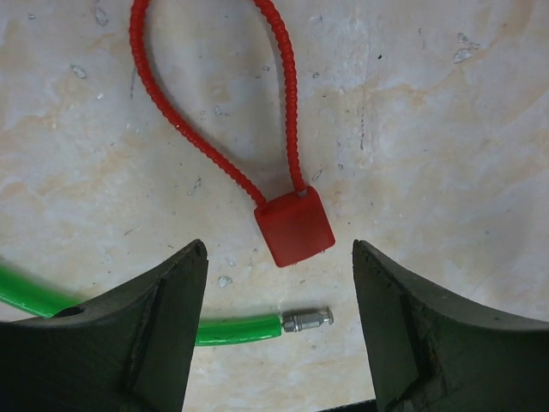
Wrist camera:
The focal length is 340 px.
* **sensor-to-spot at pixel (30, 246) distance:** 0.177 metres
* **the spot at pixel (87, 266) distance from viewpoint:** 0.187 metres
* **viewer distance to the spot at pixel (411, 163):** 0.175 metres
* **true distance the spot at pixel (433, 75) to the spot at pixel (364, 312):** 0.111 metres
* **which nearer the spot at pixel (433, 75) vs the spot at pixel (364, 312):** The spot at pixel (364, 312)
